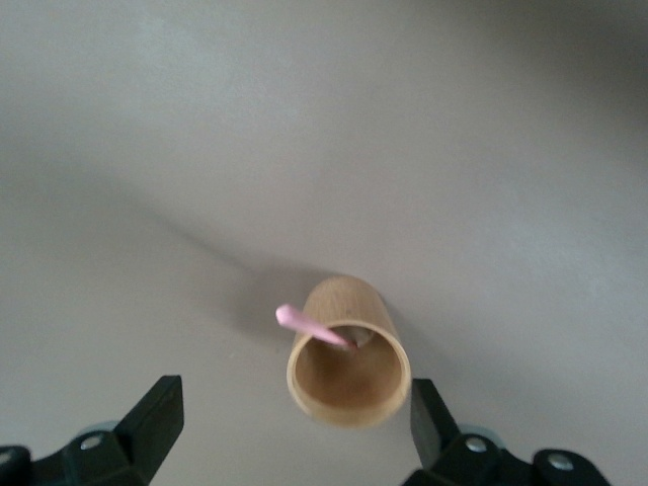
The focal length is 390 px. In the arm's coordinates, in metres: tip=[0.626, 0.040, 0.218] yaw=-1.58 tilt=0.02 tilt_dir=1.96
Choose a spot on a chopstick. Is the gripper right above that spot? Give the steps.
Chopstick: pixel (314, 329)
Where the gripper would land: (311, 319)
Error right in the image ≈ 0.002 m
Error up in the image ≈ -0.006 m
Image right, in the arm's axes = (cos(yaw), sin(yaw)) = (cos(-1.58), sin(-1.58)) = (-0.009, -1.000)
Image up, in the arm's axes = (-sin(yaw), cos(yaw)) = (1.000, -0.009)
Move = error right × image right + error up × image up = 0.002 × (-0.009, -1.000) + (-0.006) × (1.000, -0.009) = (-0.006, -0.002) m
New position = tip + move = (0.626, 0.040) + (-0.006, -0.002) = (0.620, 0.038) m
Length of the move = √((-0.006)² + (-0.002)²) = 0.006 m
Lined up (within 0.02 m)? 0.006 < 0.02, so yes
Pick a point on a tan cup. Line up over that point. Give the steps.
Tan cup: pixel (350, 354)
Where the gripper would land: (311, 319)
Error right in the image ≈ 0.031 m
Error up in the image ≈ -0.069 m
Image right, in the arm's axes = (cos(yaw), sin(yaw)) = (cos(-1.58), sin(-1.58)) = (-0.009, -1.000)
Image up, in the arm's axes = (-sin(yaw), cos(yaw)) = (1.000, -0.009)
Move = error right × image right + error up × image up = 0.031 × (-0.009, -1.000) + (-0.069) × (1.000, -0.009) = (-0.069, -0.030) m
New position = tip + move = (0.626, 0.040) + (-0.069, -0.030) = (0.557, 0.010) m
Length of the move = √((-0.069)² + (-0.030)²) = 0.075 m
Lined up already (within 0.02 m)? 0.075 ≥ 0.02, so no
